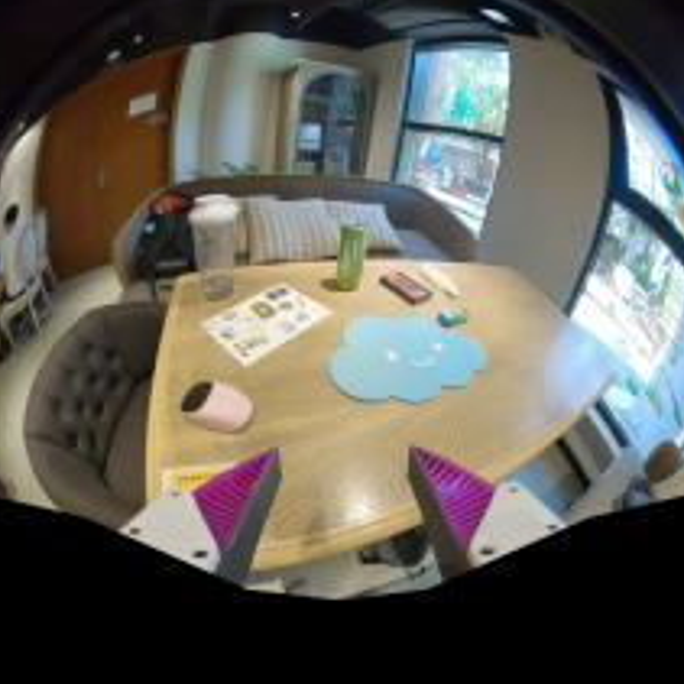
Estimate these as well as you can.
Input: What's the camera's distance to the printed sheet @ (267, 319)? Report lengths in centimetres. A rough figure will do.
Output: It's 53 centimetres away.
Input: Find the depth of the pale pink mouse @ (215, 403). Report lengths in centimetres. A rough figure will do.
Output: Maybe 33 centimetres.
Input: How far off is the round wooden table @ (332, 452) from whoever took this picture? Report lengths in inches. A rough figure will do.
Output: It's roughly 13 inches from the lens.
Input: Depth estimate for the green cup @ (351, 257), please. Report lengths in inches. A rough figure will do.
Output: 23 inches, roughly.
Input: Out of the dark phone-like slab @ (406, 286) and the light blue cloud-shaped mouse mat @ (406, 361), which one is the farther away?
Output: the dark phone-like slab
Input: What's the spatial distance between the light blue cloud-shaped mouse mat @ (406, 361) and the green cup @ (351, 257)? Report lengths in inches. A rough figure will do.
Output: Roughly 10 inches in a straight line.
